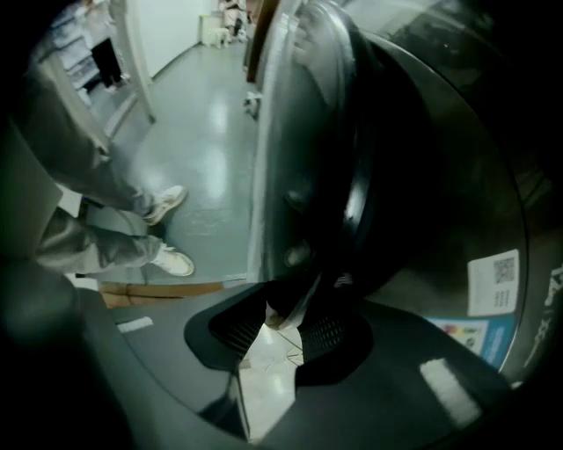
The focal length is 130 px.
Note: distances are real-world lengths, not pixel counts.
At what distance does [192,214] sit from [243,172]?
14.55 inches

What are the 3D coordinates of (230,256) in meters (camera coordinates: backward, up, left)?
(-0.592, -0.177, 0.247)

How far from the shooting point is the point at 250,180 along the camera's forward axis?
0.744 m

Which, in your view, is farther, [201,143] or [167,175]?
[201,143]

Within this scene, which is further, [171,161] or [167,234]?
[171,161]

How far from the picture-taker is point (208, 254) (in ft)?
1.843

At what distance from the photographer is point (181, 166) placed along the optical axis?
64.3cm

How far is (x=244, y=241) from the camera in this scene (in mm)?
639

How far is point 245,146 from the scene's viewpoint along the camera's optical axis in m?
0.807

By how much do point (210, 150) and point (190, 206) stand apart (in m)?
0.392

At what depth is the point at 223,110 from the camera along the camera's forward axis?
2.774 ft

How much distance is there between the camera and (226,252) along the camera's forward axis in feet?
1.939

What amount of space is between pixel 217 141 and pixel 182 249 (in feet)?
2.271

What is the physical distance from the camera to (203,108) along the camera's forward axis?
2.610 ft

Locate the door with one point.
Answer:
(308,159)

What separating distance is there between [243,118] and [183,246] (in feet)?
3.268

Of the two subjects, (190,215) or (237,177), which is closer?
(190,215)

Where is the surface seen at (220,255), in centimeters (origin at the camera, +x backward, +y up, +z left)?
(-57.9, -17.2, 29.5)
